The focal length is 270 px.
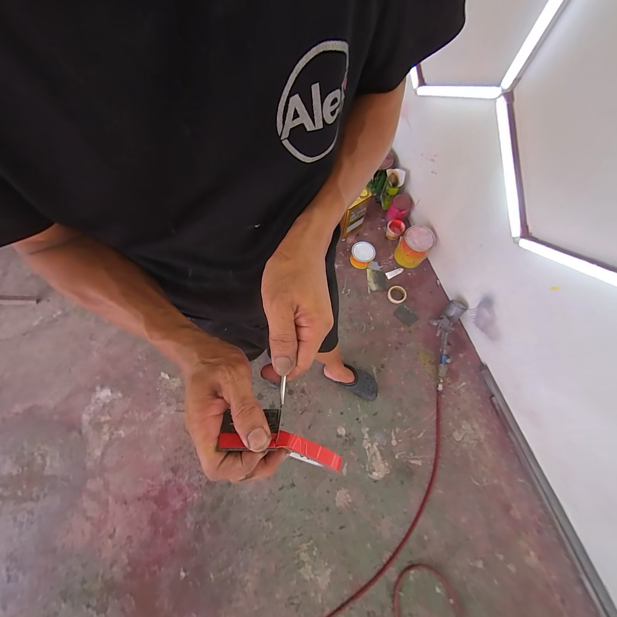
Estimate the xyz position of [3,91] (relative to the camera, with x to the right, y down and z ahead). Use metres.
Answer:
(-0.154, -0.110, 0.134)

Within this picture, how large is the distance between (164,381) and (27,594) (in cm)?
89.8

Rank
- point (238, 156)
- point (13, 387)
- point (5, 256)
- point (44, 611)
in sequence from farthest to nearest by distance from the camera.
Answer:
point (5, 256)
point (13, 387)
point (44, 611)
point (238, 156)

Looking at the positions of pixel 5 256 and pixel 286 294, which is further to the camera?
pixel 5 256

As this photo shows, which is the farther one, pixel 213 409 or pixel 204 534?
pixel 204 534

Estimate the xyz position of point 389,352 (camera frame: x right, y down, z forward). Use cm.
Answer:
(40.7, 22.2, 133.4)

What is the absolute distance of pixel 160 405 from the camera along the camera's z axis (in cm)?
122.8

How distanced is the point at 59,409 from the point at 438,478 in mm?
1739

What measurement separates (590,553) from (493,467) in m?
0.41

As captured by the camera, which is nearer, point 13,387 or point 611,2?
point 611,2

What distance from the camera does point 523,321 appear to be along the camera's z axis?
3.374 ft

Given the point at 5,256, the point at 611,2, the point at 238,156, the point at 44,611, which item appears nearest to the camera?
the point at 238,156

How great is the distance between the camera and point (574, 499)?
1.04 m

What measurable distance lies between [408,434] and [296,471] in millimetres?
519

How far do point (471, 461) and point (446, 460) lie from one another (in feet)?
0.36

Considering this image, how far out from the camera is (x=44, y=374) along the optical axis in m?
1.29

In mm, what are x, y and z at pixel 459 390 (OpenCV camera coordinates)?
(722, 393, 1270)

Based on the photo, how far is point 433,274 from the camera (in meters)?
1.50

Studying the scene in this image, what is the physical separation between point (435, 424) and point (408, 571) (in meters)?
0.56

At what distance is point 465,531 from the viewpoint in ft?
3.61

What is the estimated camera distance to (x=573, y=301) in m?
0.83

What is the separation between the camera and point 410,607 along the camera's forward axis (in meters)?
1.02

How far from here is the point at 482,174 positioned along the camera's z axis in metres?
1.03
